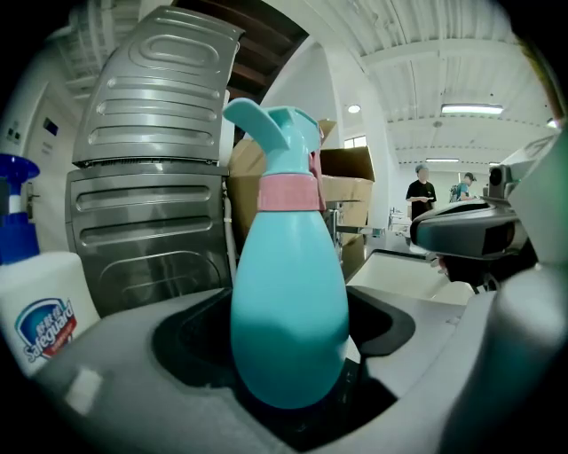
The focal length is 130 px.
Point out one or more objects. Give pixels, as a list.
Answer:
- spray bottle (288, 293)

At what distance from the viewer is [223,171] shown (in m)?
0.405

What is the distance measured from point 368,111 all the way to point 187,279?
227.3cm

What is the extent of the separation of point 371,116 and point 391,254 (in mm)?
1797

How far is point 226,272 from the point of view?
0.451 m

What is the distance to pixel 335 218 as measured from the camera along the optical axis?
1.057 ft

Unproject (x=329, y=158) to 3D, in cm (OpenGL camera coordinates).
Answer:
(21.2, 32.2, -58.8)

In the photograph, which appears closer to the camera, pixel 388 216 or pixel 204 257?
pixel 204 257

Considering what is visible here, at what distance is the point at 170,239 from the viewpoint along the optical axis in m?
0.315

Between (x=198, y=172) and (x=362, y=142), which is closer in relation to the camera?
(x=198, y=172)

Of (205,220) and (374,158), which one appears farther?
(374,158)

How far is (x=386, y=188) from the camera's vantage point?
50.85 inches

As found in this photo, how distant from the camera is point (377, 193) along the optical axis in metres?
1.374

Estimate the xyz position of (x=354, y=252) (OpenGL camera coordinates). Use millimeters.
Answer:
(258, -103, -465)

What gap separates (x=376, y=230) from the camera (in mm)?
250

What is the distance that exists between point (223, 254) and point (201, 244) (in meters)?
0.087

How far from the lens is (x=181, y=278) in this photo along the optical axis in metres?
0.338

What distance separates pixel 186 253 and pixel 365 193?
71.1 centimetres
